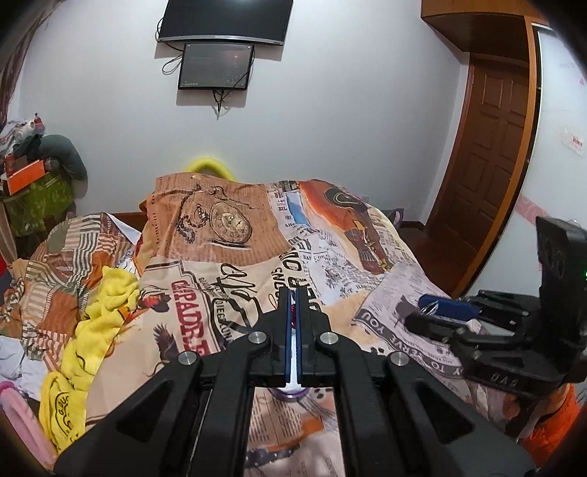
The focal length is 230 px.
Which of the two, the surface at (467, 183) or the surface at (371, 88), is further from the camera?
Answer:
The surface at (467, 183).
Give the 3D distance separating the surface at (467, 183) and the surface at (419, 316).
Answer:
Around 7 ft.
Where along the depth axis is the surface at (397, 173), counting from the camera?
Answer:
Around 6 ft.
Say how far the surface at (360, 182) is from the surface at (389, 71).
Answer:
Around 3 ft.
Give me the range from the camera to the surface at (437, 218).
Answer:
Around 6 ft.
